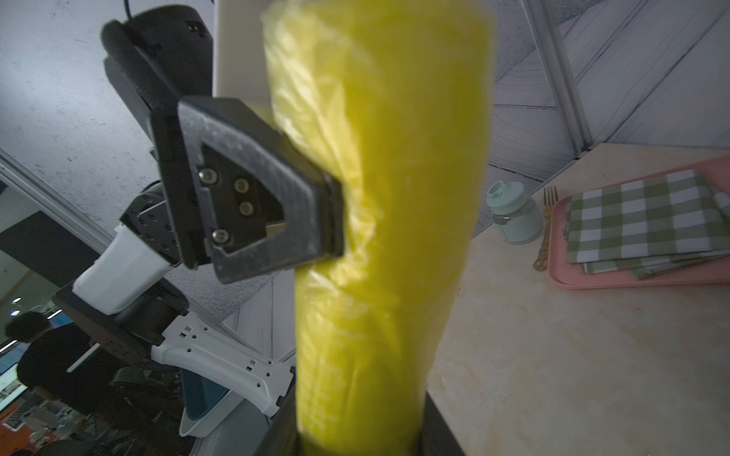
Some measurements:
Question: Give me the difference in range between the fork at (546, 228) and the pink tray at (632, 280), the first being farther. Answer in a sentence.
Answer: The fork at (546, 228) sits 14.4 cm further back.

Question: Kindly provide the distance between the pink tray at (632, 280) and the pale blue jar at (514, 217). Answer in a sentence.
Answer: I'd say 17.7 cm.

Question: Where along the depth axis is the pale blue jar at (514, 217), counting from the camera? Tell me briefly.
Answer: 47.0 cm from the camera.

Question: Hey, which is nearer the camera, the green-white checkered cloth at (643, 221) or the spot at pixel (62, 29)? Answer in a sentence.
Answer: The green-white checkered cloth at (643, 221) is nearer.

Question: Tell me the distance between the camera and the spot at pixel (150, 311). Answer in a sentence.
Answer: That's 33.7 cm.

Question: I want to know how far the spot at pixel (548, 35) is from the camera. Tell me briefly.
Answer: Around 51.3 cm.

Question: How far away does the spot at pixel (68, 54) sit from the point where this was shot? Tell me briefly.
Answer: Depth: 45.0 cm.

